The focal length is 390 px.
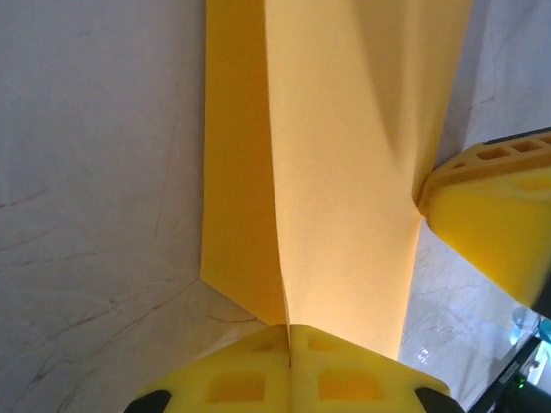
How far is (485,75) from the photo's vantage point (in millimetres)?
145

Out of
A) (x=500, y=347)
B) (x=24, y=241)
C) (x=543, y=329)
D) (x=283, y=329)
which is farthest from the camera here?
(x=543, y=329)

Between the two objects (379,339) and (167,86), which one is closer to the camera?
(167,86)

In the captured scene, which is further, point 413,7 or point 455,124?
point 455,124

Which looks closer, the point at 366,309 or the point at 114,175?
the point at 114,175

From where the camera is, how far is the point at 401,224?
13.7 centimetres

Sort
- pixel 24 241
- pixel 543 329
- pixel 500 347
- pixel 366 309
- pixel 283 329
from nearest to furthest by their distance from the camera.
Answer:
pixel 24 241 < pixel 283 329 < pixel 366 309 < pixel 500 347 < pixel 543 329

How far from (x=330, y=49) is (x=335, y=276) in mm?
65

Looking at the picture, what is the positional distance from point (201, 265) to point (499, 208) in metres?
0.086

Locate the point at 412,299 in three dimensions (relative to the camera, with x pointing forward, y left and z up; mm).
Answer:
(174, -61, -42)

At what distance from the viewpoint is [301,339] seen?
0.267 ft

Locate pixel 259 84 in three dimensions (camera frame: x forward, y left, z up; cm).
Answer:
(7.5, 0.3, 2.4)

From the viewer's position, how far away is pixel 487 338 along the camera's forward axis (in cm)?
30.5

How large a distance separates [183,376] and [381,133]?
0.261 ft

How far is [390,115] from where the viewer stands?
109 mm

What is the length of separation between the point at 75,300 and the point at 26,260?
0.012m

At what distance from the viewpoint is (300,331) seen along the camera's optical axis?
85 mm

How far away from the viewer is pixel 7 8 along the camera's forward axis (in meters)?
0.050

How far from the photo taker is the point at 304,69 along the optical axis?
83 mm

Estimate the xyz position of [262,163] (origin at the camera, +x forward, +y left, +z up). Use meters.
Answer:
(0.082, 0.003, 0.009)

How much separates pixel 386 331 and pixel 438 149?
0.251ft

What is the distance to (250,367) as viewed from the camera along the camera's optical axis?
2.84 inches

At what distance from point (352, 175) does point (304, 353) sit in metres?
0.051
